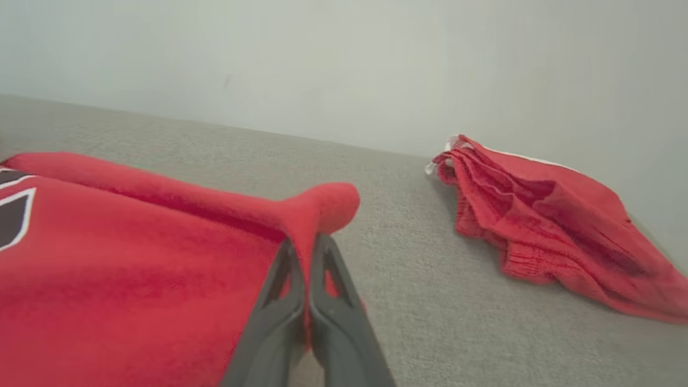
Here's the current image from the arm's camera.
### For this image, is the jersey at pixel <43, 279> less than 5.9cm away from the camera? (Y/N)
N.

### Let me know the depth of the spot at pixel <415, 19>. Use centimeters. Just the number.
51

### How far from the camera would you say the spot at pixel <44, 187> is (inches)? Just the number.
6

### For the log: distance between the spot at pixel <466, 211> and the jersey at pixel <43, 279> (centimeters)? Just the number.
25

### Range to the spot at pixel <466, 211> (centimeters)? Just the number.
29

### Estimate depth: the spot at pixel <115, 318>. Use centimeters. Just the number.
13

